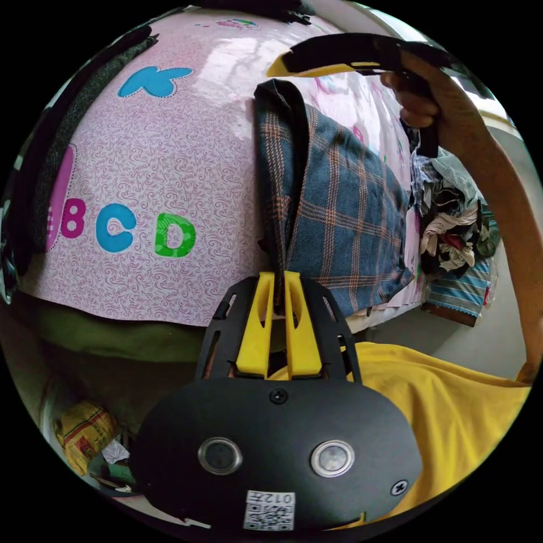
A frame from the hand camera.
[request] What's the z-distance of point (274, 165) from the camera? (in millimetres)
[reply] 133 millimetres
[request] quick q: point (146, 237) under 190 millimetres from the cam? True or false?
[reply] true
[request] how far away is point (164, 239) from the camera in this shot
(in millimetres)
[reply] 120 millimetres
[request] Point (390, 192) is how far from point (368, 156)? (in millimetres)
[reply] 111 millimetres
